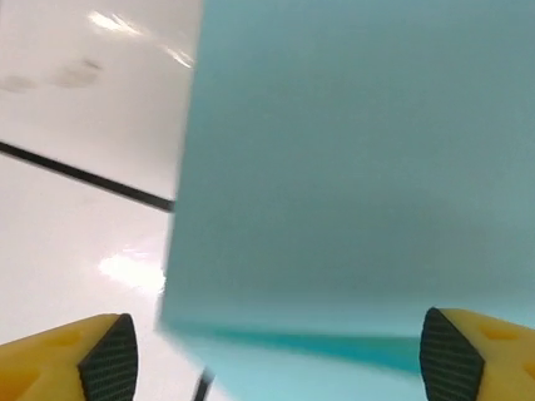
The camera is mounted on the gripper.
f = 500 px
[request] How far does the TCP still need to travel forward to reach the level of the paper plane at <406, 99> in centimetres?
[reply] 6.2
[request] If the end effector should aim straight at the paper plane at <406, 99>, what in-plane move is needed in centimetres? Use signs: + is right and up.
[reply] (3.6, 2.4)
